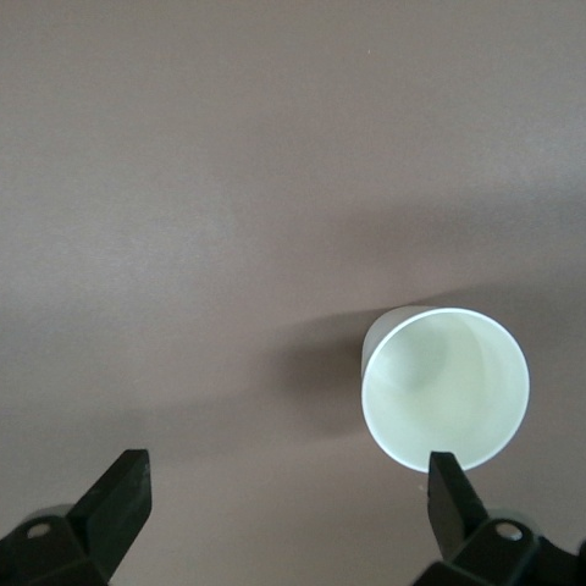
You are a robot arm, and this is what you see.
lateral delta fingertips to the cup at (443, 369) Right 8.7 cm.
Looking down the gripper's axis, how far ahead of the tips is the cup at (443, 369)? 12.9 cm.
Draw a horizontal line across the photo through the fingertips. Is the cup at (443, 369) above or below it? Above.
